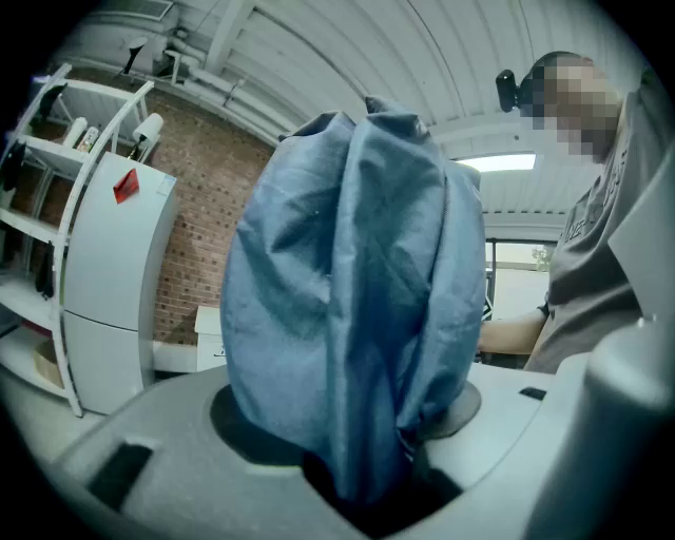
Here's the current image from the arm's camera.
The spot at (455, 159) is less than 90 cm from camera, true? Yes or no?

No

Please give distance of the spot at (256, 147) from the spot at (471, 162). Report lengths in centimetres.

216.9 cm

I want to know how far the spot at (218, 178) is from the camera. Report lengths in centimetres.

114.4 cm

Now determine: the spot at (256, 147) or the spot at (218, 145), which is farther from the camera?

The spot at (256, 147)

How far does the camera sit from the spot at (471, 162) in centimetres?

107.5 cm

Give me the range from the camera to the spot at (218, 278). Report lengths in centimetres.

125.5 cm

